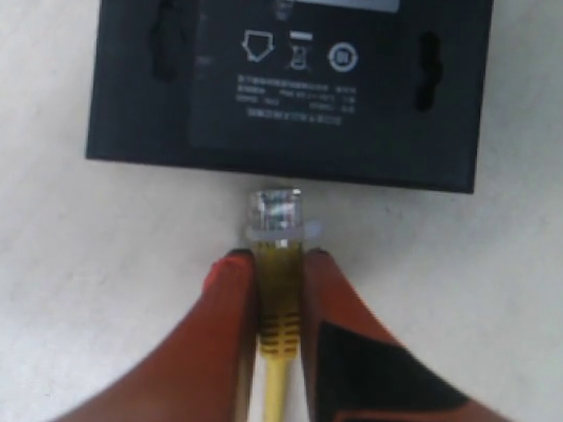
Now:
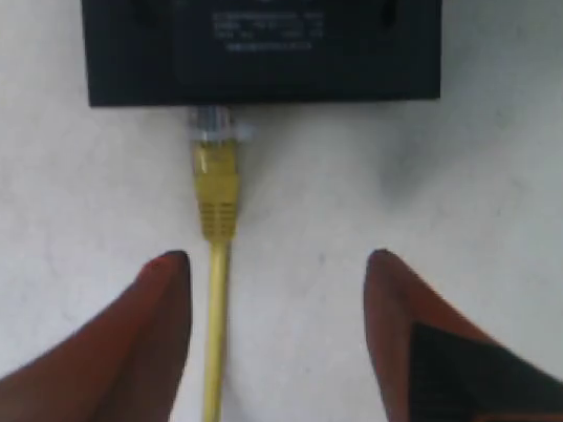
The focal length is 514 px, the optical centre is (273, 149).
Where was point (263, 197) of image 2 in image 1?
hidden
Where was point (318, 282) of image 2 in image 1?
out of view
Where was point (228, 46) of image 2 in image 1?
moved
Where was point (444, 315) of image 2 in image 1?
on the gripper
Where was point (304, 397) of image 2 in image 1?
out of view
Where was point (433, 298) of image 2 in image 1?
on the gripper
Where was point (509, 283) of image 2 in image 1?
out of view
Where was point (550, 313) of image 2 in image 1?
out of view
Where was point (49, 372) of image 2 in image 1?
on the gripper
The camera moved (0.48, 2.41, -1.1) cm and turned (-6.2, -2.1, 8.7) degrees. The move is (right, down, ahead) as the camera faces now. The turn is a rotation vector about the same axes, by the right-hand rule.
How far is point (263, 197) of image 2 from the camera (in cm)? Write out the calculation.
In image 1: hidden, so can't triangulate
Depth ≈ 14.3 cm
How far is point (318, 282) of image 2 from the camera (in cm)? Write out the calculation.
In image 1: out of view, so can't triangulate
Depth ≈ 14.7 cm
